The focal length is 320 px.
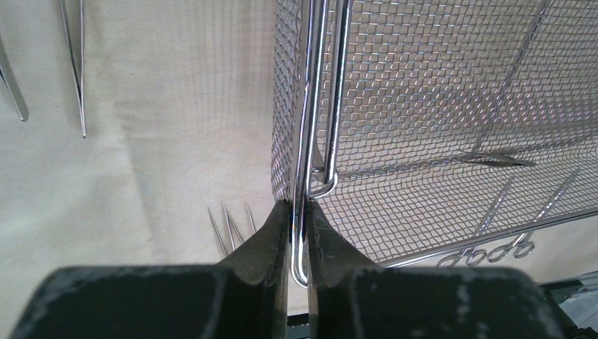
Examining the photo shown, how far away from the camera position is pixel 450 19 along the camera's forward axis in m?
0.208

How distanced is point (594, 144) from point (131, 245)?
1.493 ft

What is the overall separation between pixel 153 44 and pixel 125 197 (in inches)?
4.56

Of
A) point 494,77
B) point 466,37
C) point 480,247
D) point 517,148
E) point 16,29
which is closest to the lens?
point 16,29

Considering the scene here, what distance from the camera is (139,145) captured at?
207 mm

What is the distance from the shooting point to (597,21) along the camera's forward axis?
0.754 ft

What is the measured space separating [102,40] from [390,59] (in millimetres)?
174

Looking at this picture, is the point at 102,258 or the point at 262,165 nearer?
the point at 262,165

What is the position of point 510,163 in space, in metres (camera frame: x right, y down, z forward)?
(0.212, -0.006, 0.313)

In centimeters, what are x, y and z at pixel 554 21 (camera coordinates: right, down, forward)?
(18.4, -10.6, 22.3)

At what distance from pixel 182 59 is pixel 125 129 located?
0.060 meters

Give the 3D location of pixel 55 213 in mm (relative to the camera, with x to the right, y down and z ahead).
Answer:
(-173, 31, 224)

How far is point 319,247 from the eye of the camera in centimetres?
8.8

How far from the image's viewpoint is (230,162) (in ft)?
0.761

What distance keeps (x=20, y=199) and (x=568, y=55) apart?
41.6cm

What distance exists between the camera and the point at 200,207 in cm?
25.3

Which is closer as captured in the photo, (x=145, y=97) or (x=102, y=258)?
(x=145, y=97)

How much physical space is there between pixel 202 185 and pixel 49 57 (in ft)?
0.386

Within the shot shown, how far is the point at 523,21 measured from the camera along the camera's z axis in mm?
219

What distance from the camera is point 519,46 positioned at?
0.232 meters

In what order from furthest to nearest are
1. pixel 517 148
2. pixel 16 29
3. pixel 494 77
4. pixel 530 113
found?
1. pixel 517 148
2. pixel 530 113
3. pixel 494 77
4. pixel 16 29

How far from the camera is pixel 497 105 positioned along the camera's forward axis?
0.865ft

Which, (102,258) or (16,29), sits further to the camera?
(102,258)
